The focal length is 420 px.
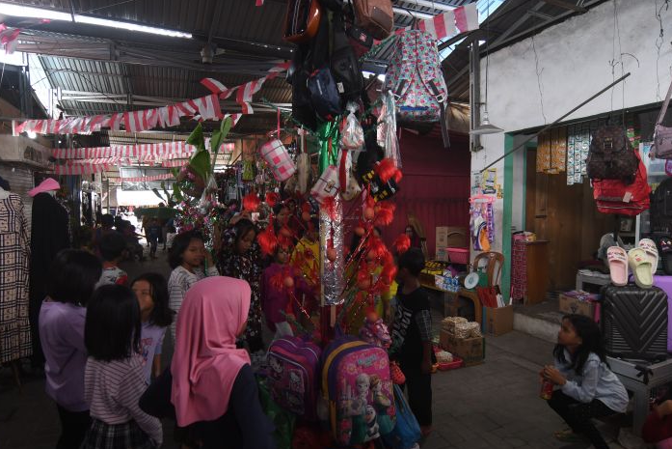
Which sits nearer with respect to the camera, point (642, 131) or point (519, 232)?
point (642, 131)

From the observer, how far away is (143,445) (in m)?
1.91

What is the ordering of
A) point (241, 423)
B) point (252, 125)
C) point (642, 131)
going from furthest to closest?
1. point (252, 125)
2. point (642, 131)
3. point (241, 423)

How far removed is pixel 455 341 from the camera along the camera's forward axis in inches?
192

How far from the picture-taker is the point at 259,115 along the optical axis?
10766 mm

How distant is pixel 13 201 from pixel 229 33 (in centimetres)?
351

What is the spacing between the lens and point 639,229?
14.9ft

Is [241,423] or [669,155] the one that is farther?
[669,155]

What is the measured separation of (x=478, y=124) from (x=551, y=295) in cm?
304

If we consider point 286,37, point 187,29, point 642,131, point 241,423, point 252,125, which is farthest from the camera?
point 252,125

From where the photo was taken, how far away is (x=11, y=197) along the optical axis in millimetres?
4136

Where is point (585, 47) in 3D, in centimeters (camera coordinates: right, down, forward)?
(294, -208, 497)

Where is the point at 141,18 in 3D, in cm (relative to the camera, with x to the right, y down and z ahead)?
(-258, -272, 546)

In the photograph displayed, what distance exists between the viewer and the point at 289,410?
216 cm

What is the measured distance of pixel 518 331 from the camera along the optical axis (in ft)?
19.5

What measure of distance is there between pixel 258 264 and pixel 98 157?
844 cm

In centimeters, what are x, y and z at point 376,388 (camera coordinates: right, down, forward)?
(19, 79, 201)

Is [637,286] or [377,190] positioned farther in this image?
[637,286]

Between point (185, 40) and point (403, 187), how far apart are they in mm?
4617

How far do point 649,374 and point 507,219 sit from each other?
9.71 feet

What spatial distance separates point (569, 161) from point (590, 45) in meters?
1.45

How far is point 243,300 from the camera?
65.6 inches

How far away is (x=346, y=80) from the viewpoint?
2.11 meters
